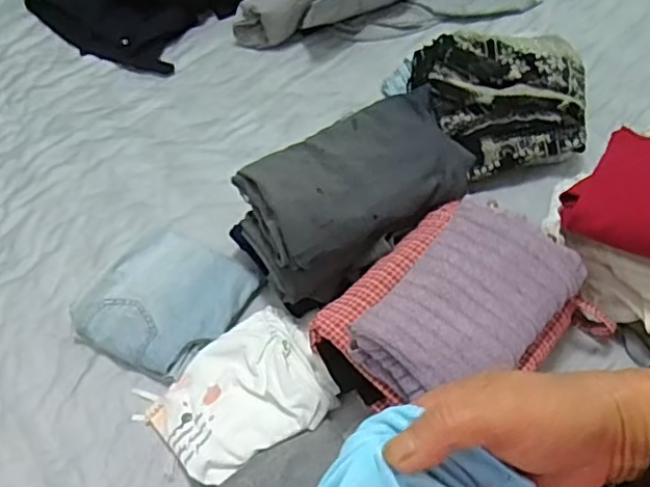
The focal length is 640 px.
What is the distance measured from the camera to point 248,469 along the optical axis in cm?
71.3

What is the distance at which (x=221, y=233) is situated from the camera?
3.081 ft

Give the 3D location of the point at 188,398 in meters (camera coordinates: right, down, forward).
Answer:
(-0.165, 0.189, 0.789)

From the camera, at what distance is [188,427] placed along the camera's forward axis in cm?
76.1

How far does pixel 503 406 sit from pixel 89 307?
695 mm

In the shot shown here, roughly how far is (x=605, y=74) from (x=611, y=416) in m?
0.929

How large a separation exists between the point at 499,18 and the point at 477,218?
0.601m

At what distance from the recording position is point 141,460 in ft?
2.529

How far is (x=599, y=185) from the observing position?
0.718 meters

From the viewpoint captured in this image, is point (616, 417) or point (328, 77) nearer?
point (616, 417)

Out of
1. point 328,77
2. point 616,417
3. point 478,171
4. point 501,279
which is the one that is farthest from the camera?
point 328,77

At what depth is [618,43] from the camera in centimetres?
107.9

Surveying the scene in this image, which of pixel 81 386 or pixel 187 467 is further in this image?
pixel 81 386

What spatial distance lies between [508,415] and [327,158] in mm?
598

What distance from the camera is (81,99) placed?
1.158 m

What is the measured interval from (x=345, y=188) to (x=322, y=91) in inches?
13.75

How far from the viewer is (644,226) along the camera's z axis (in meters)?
0.672

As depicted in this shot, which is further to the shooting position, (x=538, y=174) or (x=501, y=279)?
(x=538, y=174)

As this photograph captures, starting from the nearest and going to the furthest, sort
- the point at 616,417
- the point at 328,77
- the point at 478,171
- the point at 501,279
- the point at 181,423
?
the point at 616,417, the point at 501,279, the point at 181,423, the point at 478,171, the point at 328,77

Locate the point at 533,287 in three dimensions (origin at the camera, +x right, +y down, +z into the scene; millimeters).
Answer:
(227, 48, 684)

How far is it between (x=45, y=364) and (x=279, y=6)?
69.4 centimetres

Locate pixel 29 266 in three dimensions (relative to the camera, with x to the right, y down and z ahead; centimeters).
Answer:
(-42.7, 3.3, 95.3)

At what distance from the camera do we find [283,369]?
2.467ft
